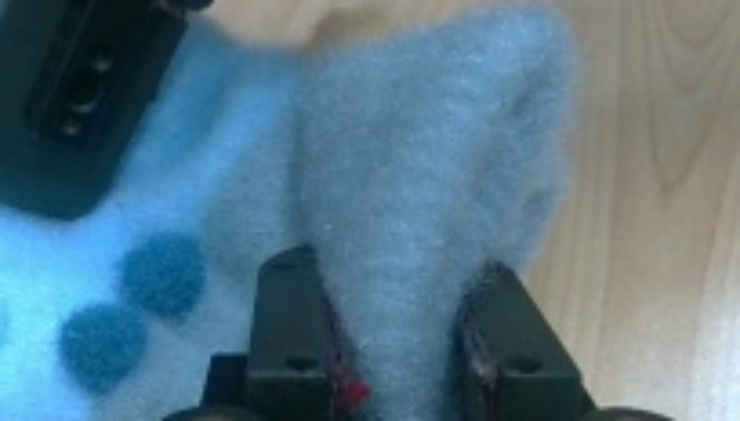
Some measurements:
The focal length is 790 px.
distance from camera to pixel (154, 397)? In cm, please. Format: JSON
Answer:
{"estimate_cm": 9.3}
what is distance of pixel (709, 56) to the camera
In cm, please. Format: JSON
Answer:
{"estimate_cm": 21.8}
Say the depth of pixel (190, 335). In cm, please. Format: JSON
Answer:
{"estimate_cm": 9.7}
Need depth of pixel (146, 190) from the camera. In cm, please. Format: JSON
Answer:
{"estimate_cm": 10.6}
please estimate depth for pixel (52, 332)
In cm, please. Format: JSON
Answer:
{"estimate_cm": 9.7}
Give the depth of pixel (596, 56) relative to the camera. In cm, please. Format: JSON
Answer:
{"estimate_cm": 22.2}
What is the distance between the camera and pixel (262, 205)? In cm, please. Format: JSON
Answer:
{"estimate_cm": 10.2}
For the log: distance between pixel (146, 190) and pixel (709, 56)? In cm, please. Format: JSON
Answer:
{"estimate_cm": 16.7}
